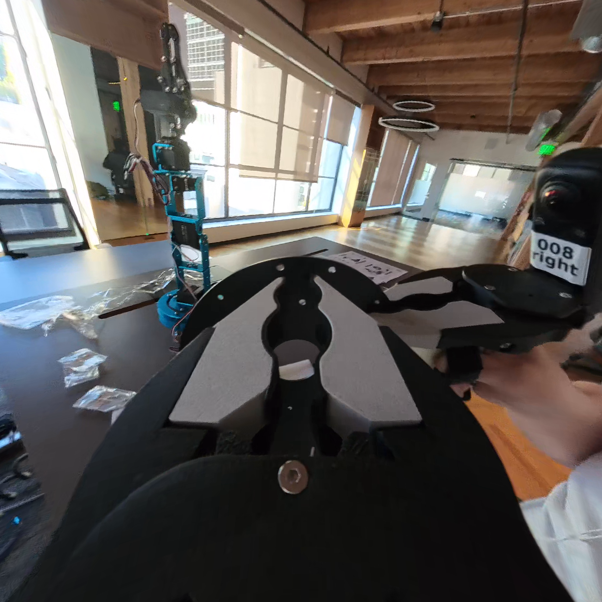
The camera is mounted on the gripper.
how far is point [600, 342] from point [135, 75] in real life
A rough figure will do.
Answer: Around 4.9 m.
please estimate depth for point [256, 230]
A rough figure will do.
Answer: Estimated at 4.8 m.
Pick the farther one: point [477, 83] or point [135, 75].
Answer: Point [477, 83] is farther.
